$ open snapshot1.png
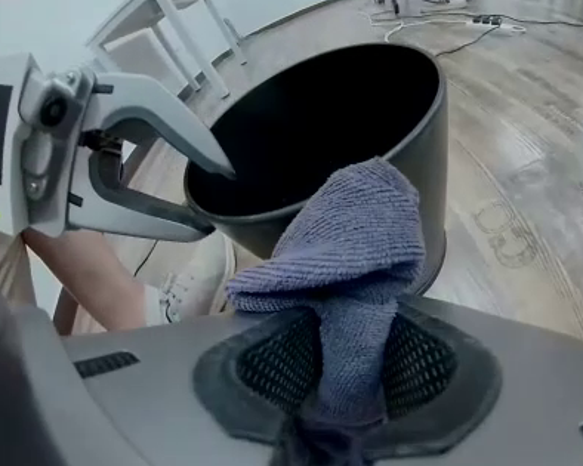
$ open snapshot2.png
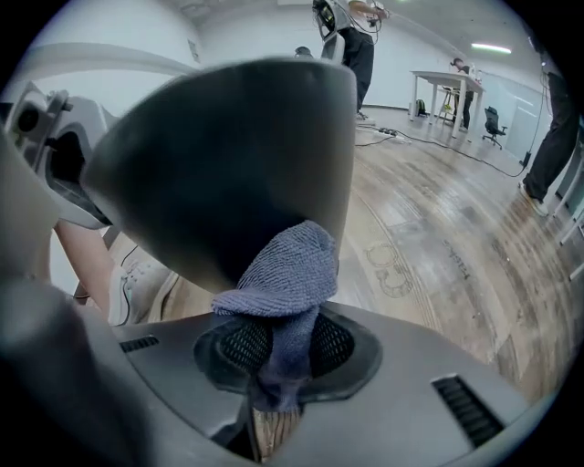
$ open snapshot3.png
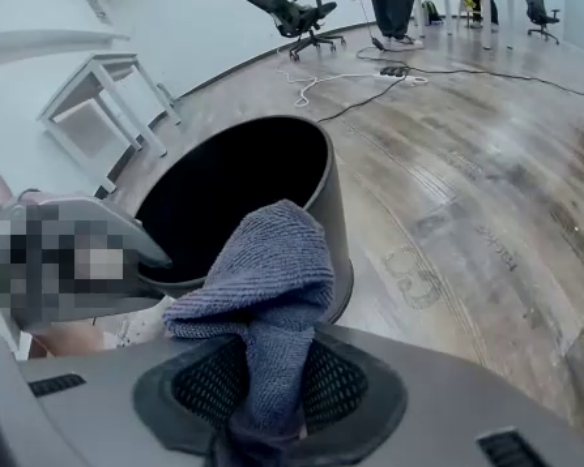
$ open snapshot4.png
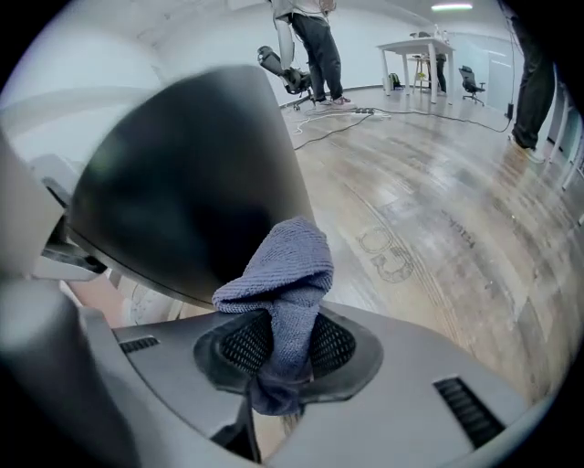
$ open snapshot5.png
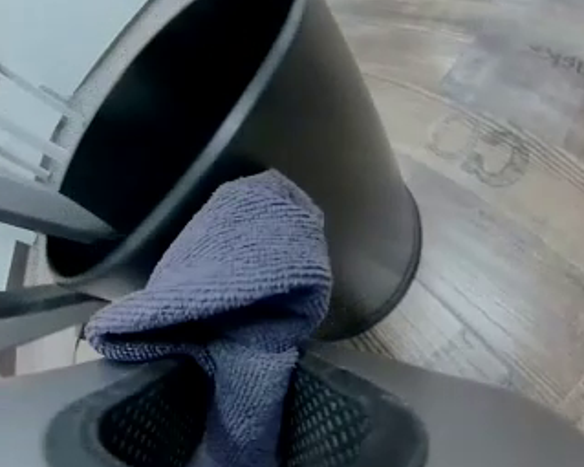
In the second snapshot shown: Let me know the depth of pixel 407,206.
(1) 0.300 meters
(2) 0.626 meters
1

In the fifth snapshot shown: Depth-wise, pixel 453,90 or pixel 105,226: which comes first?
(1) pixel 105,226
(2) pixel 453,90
1

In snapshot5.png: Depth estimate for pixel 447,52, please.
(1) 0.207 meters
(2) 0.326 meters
2

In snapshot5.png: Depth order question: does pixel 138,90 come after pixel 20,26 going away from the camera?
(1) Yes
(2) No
2

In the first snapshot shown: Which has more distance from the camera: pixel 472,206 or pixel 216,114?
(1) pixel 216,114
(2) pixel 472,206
1

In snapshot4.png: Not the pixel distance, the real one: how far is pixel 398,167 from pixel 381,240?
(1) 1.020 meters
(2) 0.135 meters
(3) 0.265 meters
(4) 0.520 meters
3

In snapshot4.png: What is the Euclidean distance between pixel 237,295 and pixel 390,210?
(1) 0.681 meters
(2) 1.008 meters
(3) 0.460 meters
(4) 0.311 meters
4

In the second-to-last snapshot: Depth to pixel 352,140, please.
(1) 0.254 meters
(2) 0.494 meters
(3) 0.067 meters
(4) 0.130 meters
2

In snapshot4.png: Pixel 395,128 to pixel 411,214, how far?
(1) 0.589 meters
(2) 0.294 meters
1

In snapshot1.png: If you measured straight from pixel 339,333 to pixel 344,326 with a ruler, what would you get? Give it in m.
0.004 meters

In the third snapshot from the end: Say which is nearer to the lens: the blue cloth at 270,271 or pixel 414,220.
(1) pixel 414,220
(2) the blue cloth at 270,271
2

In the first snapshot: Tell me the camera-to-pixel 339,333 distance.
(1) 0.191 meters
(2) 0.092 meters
2

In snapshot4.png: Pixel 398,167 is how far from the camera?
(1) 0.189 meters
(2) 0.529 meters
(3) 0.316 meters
3

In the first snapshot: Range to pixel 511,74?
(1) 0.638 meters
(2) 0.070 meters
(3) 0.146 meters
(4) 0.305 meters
4

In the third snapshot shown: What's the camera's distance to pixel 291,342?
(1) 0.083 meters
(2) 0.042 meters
1

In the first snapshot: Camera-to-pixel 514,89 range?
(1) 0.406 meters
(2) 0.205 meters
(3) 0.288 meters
3

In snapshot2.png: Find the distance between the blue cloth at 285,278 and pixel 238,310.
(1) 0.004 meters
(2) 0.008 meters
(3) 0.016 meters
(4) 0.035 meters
4

